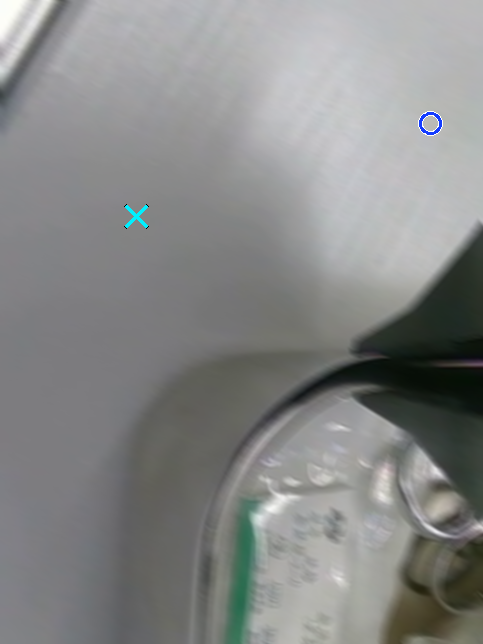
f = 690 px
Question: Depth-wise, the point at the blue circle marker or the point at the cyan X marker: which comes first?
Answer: the point at the cyan X marker

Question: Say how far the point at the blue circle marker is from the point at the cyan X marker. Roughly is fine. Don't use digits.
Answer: three inches

